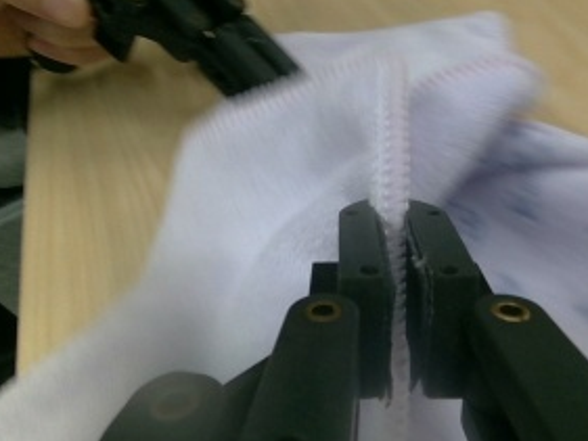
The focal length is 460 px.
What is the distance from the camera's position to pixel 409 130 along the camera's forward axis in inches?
5.70

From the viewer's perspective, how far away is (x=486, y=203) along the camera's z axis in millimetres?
154

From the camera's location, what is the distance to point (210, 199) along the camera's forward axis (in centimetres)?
18.6

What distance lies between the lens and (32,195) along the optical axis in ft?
0.777

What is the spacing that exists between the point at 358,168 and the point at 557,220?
0.068 m

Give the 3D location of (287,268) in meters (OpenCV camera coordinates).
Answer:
(-0.002, 0.016, 0.149)

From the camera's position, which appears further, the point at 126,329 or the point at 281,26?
the point at 281,26

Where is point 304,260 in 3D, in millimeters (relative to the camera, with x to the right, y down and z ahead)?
(4, 12, 143)

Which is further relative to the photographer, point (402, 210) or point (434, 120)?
point (434, 120)

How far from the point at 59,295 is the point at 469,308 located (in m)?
0.176

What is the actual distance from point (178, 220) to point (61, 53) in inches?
4.58

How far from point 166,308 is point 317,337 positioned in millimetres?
119

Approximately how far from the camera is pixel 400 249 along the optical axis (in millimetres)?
98

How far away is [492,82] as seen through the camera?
0.504 feet

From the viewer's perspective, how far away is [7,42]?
240 mm

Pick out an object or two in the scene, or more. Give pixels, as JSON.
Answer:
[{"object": "towel", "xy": [273, 170]}]

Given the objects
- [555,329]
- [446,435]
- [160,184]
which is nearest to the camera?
[555,329]

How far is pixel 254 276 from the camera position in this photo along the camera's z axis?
0.165m
